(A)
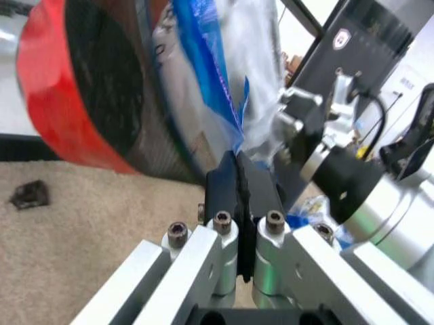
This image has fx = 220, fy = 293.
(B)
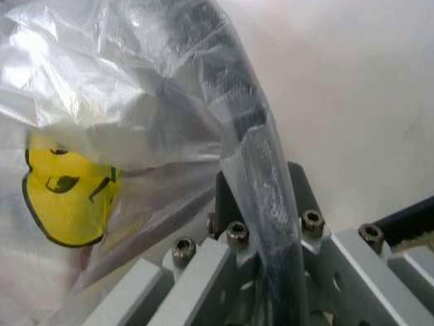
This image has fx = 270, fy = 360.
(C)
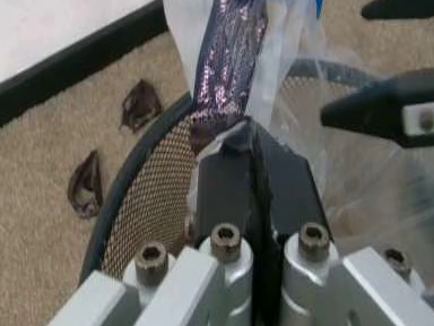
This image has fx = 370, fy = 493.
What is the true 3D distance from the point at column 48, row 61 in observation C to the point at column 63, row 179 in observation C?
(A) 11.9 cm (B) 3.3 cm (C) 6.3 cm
A

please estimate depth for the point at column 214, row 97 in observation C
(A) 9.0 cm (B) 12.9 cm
B

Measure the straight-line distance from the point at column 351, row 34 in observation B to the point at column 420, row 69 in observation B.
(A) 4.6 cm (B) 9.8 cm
B

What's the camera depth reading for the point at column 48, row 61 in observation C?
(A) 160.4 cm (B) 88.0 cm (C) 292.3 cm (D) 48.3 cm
D

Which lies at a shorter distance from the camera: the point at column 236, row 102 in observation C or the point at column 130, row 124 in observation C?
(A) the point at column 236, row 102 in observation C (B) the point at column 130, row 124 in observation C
A

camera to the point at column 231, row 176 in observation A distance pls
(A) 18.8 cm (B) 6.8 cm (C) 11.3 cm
C

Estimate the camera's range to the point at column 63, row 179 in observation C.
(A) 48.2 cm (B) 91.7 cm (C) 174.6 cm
A

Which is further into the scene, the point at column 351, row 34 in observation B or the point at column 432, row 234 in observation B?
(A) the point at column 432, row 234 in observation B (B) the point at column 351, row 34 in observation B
A

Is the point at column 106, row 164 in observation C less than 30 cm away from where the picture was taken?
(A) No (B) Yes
A

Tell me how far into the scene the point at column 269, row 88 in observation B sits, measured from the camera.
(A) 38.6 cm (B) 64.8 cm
A

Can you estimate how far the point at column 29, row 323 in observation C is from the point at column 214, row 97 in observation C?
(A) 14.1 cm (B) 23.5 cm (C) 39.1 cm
C

